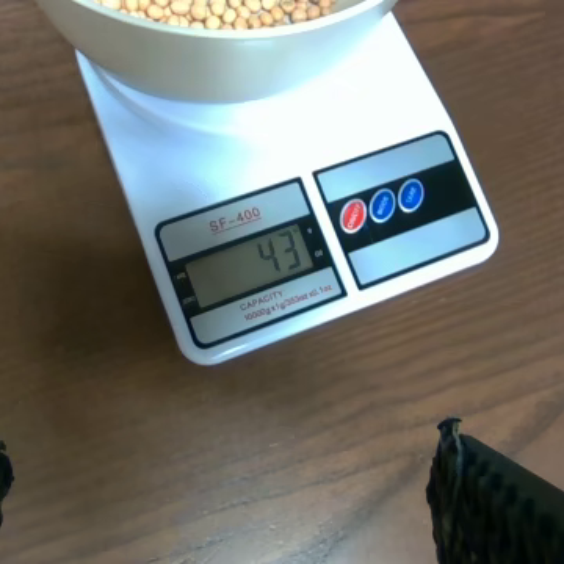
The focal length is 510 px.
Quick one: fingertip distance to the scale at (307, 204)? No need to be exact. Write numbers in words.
Six inches.

